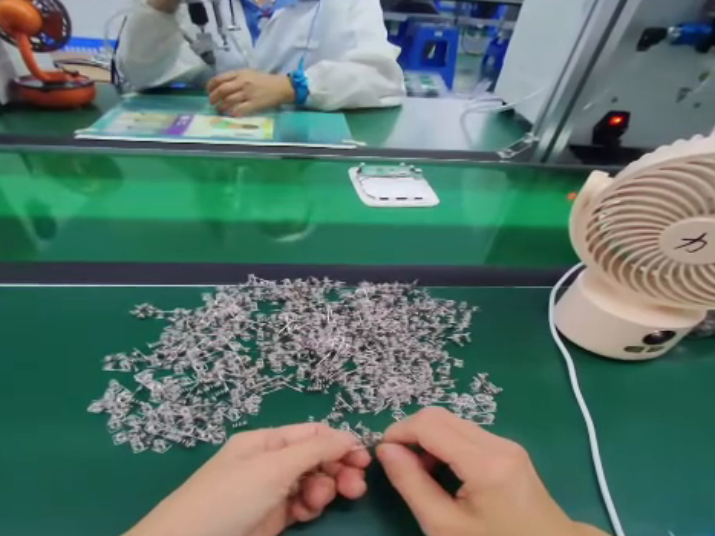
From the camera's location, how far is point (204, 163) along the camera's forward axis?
3.129 feet

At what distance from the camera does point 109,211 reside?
972 millimetres

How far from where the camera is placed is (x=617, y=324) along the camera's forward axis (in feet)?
1.128

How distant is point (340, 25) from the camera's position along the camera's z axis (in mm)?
922

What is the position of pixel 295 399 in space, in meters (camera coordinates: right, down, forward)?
(-0.039, 0.112, 0.300)

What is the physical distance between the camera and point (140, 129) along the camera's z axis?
0.737m

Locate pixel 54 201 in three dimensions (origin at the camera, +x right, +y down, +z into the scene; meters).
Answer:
(-0.531, -0.149, 0.879)

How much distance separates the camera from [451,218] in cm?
116.6

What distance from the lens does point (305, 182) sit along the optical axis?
125.8 cm

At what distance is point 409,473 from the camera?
21.5cm

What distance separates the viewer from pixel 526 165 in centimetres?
74.3
